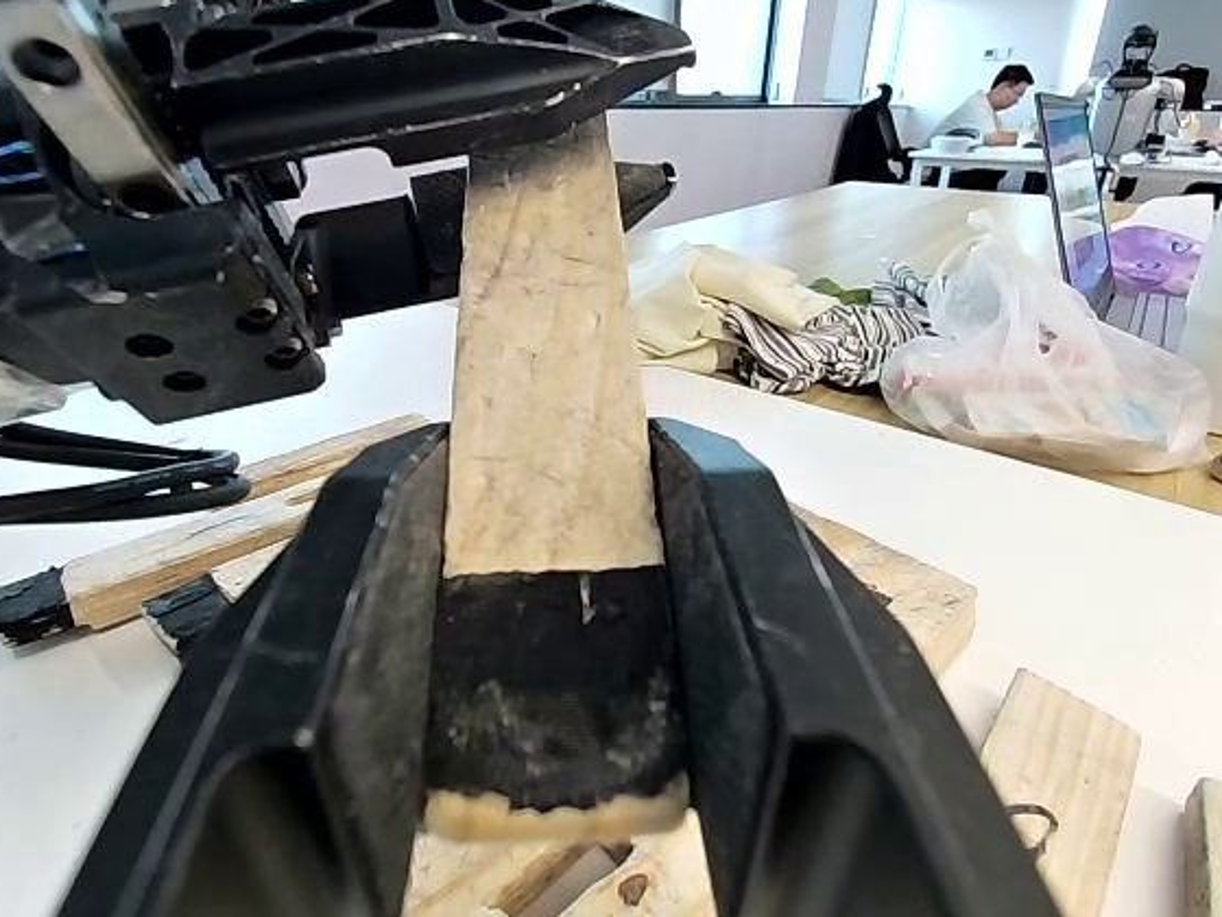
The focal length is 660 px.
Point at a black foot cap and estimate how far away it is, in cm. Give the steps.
Pixel: (555, 677)
Edge pixels: (433, 694), (675, 687)
Size in the image = sqrt((675 - 433)^2 + (694 - 687)^2) = 242 px
Physical size ≈ 2.8 cm
Depth = focal length * physical size / size in the image = 660 * 2.8 / 242 = 7.6 cm
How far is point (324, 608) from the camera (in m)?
0.061
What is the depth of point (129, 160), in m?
0.089
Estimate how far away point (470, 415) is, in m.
0.100
